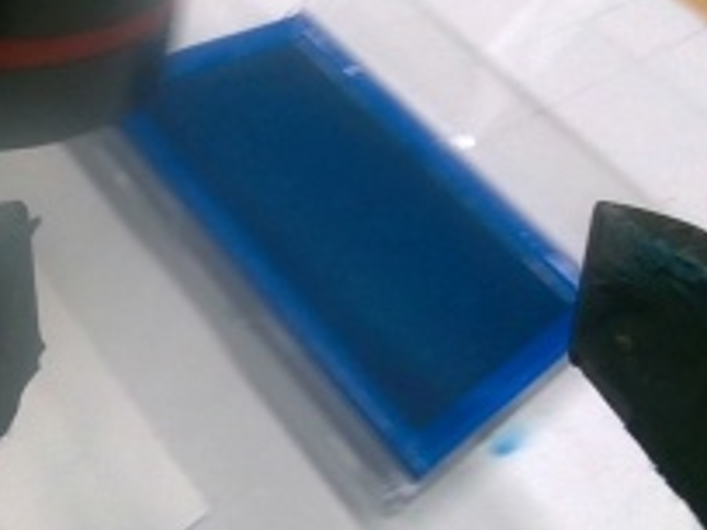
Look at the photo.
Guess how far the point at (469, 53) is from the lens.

29.5cm

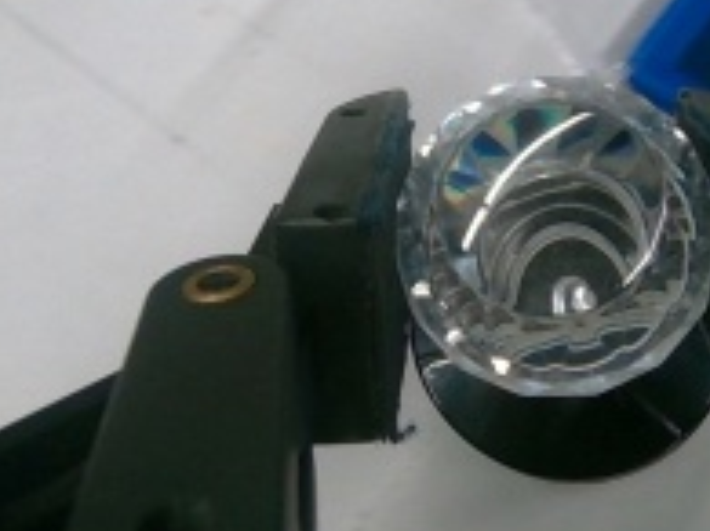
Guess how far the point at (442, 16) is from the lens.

16.8cm

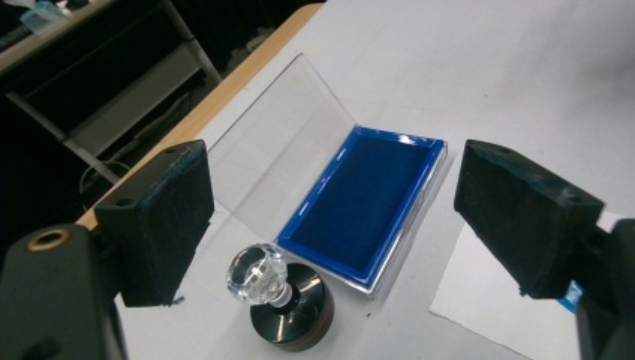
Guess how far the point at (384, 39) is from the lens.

41.8cm

